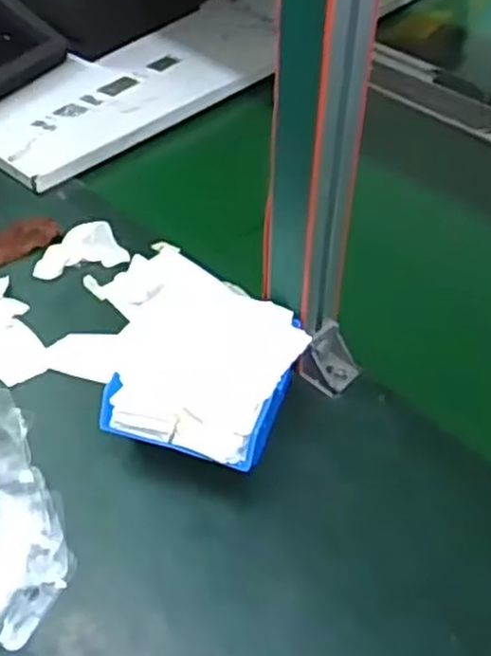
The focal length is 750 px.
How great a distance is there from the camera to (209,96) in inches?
37.71

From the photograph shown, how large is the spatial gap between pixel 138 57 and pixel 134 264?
0.42 metres

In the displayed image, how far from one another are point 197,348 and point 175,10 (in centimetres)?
71.7

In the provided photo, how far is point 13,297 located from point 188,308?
17.3 centimetres

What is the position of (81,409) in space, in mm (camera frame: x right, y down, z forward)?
(-138, 69, 625)

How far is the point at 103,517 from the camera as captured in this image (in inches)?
22.38

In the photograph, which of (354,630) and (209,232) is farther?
(209,232)

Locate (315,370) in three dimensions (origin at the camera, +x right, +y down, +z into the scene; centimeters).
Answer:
(5.9, 3.7, 63.7)

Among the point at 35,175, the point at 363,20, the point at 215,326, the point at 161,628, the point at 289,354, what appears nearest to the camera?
the point at 363,20

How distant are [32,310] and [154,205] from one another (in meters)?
0.25

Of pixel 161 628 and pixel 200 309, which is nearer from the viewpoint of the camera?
pixel 161 628

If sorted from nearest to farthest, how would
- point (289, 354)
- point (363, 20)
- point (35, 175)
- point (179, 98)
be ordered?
point (363, 20)
point (289, 354)
point (35, 175)
point (179, 98)

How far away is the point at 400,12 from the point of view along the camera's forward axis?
1231 mm

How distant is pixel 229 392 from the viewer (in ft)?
1.88

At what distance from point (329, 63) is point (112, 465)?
340 millimetres

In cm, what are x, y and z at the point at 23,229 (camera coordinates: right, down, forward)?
(-23.1, -10.1, 77.9)

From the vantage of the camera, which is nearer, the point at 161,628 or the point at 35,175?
the point at 161,628

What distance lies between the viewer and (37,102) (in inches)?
36.63

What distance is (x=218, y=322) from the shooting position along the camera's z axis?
0.65m

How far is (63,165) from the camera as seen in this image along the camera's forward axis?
846mm

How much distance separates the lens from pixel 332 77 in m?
0.46

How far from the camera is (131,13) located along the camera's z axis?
1128mm

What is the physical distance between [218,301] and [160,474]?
0.17 meters
